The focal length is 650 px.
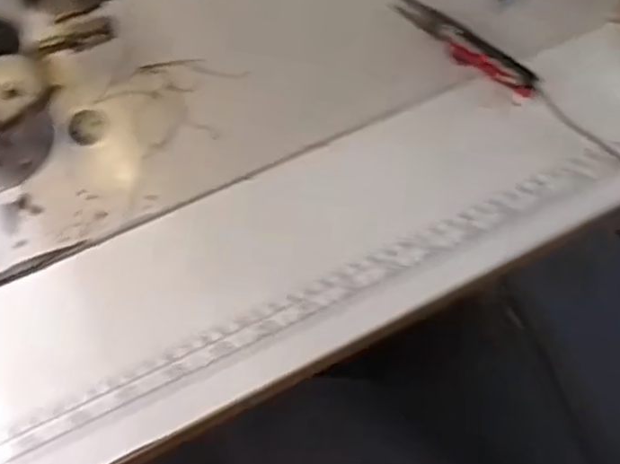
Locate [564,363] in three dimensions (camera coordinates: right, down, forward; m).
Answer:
(0.371, 0.190, 0.968)

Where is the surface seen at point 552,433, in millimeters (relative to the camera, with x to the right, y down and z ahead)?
(351, 289, 971)

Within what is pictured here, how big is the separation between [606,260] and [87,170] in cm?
76.7

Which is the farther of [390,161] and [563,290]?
[563,290]

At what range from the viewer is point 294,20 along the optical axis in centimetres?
41.1

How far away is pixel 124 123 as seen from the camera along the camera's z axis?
1.279ft

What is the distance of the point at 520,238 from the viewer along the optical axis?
1.211 ft

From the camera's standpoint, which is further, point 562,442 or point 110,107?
point 562,442

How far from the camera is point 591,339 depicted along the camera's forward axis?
93.5 centimetres

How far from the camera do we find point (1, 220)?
368 millimetres

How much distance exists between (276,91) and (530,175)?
0.167m

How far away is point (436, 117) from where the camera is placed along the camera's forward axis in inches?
16.00

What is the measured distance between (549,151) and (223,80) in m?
0.207

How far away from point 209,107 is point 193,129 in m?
0.018

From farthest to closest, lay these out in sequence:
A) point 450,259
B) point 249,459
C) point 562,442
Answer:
point 562,442, point 249,459, point 450,259

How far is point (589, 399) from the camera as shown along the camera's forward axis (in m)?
0.937

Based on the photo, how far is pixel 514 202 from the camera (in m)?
0.378

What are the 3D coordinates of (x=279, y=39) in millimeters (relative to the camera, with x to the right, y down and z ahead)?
(-20, -125, 413)

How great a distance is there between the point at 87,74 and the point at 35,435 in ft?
0.681

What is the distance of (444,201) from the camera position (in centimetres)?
40.5

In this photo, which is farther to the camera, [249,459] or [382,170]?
[249,459]

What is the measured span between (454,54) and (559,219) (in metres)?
0.123

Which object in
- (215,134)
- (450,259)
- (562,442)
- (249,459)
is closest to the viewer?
(450,259)
